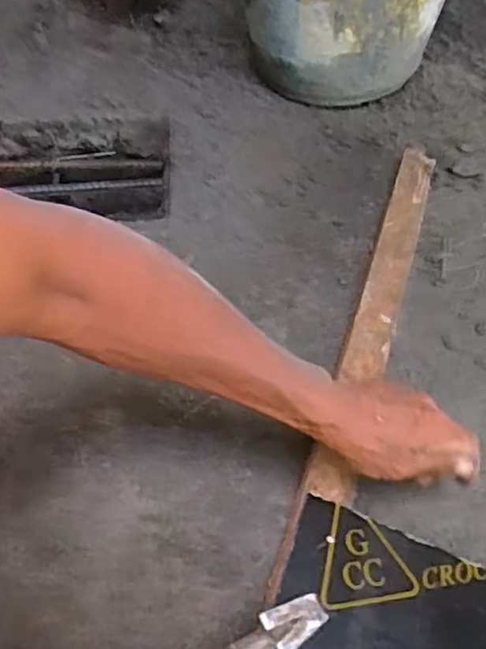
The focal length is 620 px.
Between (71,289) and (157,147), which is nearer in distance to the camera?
(71,289)

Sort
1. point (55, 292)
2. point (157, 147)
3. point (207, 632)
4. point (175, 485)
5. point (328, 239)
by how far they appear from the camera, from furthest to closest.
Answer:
point (157, 147)
point (328, 239)
point (175, 485)
point (207, 632)
point (55, 292)

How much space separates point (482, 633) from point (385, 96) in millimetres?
724

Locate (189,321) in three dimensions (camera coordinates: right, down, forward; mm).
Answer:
(-32, -2, 371)

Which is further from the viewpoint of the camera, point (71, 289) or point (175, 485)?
point (175, 485)

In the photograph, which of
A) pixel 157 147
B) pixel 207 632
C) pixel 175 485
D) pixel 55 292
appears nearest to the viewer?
pixel 55 292

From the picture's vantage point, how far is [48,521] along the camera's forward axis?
22.35 inches

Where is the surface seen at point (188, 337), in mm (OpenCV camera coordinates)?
(-34, 7, 379)

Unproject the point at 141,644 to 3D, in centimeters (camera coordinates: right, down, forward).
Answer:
(-8.4, 25.9, 52.1)

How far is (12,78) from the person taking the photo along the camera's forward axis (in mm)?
932

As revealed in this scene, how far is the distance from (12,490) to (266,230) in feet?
1.408

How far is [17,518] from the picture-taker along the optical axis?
0.568m

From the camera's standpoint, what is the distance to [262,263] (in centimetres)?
76.4

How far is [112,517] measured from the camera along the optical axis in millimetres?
574

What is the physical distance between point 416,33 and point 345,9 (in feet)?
0.335

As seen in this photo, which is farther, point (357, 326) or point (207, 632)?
point (357, 326)

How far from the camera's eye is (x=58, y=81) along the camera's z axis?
0.921 metres

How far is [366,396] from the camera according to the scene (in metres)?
0.507

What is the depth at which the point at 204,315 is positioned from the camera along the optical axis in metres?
0.372

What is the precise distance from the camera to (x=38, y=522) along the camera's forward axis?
1.859 feet

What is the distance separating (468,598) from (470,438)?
0.409ft

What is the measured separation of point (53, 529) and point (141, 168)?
53.3cm

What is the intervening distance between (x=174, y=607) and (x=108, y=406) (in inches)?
7.77
